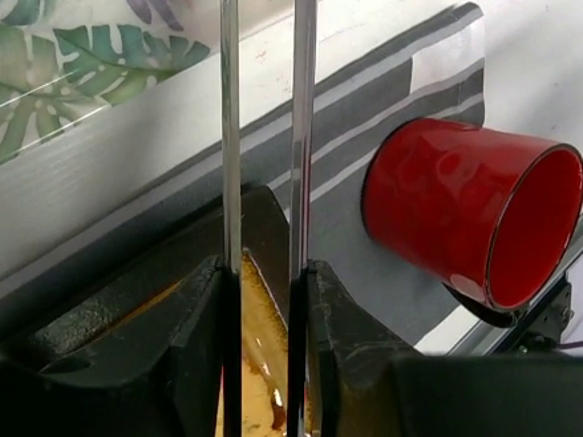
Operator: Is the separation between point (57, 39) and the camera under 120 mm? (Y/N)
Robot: N
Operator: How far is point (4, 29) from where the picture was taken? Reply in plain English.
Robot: Point (4, 29) is at a depth of 159 mm.
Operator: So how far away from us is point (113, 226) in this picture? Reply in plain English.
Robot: Point (113, 226) lies at roughly 201 mm from the camera.
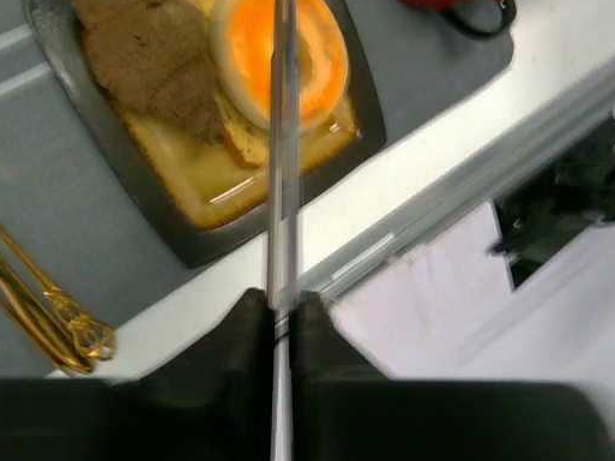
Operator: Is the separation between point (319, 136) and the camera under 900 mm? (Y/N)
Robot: Y
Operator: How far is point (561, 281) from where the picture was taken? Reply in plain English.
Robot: Point (561, 281) is at a depth of 576 mm.
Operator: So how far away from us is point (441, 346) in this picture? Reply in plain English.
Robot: Point (441, 346) lies at roughly 499 mm from the camera.
